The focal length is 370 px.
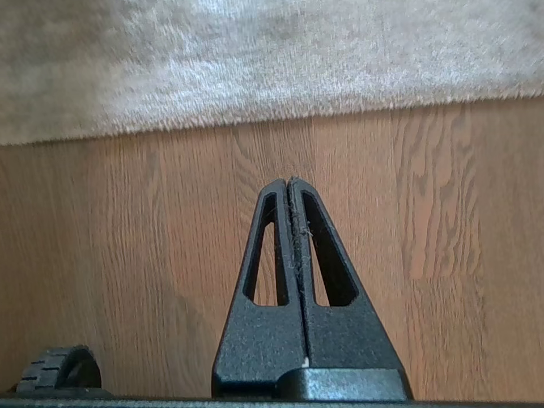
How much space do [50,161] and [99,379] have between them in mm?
363

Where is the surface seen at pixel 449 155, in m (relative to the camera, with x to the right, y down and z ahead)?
(0.277, -0.076, 0.582)

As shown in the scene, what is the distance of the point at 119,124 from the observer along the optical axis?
573 mm

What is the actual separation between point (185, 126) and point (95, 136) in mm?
149

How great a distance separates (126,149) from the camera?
58.4 cm

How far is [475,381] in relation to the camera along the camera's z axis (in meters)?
0.584

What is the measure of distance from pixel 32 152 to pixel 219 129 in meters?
0.312

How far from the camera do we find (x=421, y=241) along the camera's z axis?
0.582 metres

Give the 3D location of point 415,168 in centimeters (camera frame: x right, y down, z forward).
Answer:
(22.5, -5.6, 58.1)

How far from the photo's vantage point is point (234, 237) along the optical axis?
23.09 inches

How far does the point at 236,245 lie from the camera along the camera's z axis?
23.10 inches

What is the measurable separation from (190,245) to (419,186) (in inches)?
14.82

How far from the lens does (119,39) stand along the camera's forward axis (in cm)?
57.1

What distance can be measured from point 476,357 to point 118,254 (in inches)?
23.56

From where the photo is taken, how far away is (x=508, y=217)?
58.5 centimetres

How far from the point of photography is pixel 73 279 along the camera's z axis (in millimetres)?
589

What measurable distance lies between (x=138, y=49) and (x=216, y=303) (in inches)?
16.81

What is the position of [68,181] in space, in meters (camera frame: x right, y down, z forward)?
(-0.337, -0.037, 0.586)
